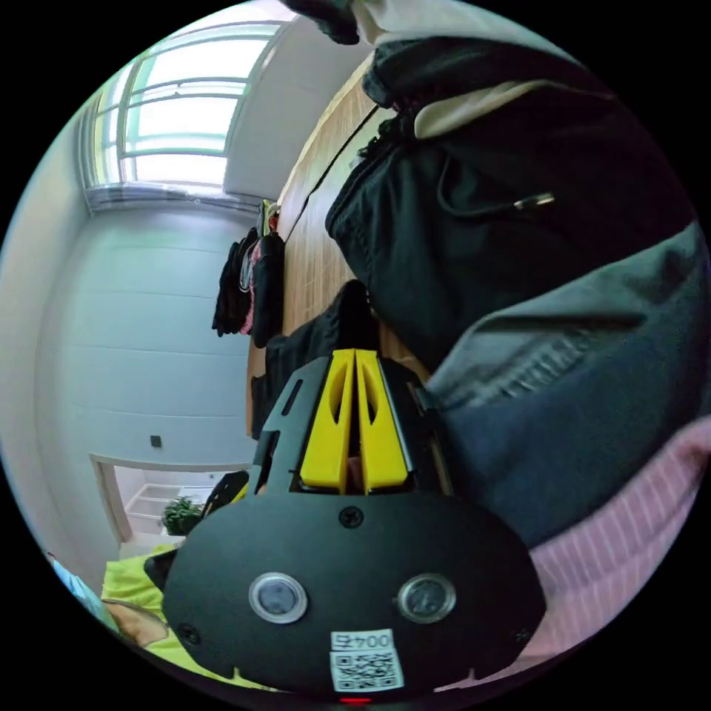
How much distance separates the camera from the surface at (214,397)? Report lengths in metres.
1.565 m

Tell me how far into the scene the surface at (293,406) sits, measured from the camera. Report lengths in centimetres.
8.3 cm

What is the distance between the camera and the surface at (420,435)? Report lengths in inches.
2.8 in

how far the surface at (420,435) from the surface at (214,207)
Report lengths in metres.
3.006 m

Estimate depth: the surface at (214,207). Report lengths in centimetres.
169.1 cm

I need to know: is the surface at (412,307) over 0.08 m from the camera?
Yes

